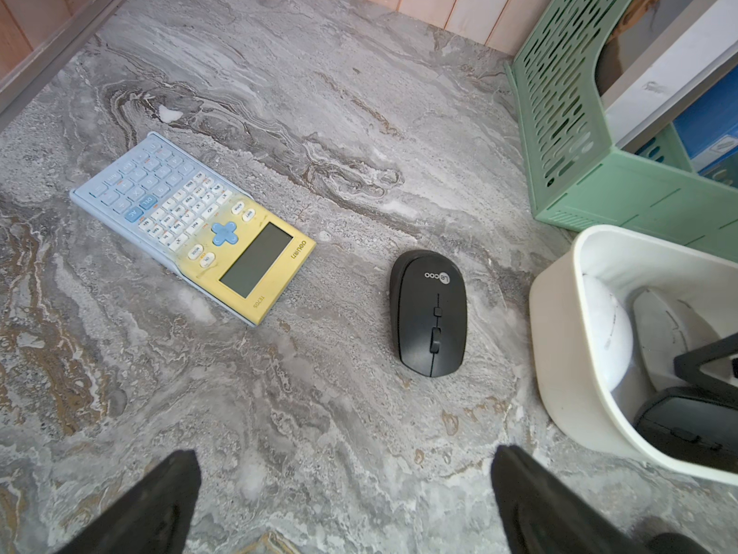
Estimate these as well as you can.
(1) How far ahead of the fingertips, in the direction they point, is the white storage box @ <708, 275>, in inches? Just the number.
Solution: 6.8
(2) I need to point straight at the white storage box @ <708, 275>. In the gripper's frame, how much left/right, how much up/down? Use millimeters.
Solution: right: 304, down: 27
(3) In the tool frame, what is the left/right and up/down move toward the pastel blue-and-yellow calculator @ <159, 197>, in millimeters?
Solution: left: 138, up: 34
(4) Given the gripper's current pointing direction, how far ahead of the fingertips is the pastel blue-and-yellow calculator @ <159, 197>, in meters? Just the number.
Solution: 0.172
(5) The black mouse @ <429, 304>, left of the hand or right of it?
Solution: right
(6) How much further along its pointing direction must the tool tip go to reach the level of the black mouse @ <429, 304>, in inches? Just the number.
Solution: 5.3
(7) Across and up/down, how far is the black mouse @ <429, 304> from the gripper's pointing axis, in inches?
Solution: right: 2.4, down: 1.2
